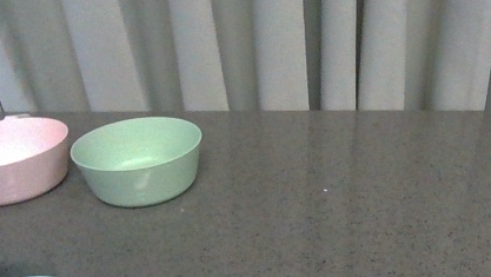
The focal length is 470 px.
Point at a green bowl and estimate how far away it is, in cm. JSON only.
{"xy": [141, 177], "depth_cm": 39.1}
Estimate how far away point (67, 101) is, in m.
0.652
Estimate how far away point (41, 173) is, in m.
0.423
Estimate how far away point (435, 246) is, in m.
0.366
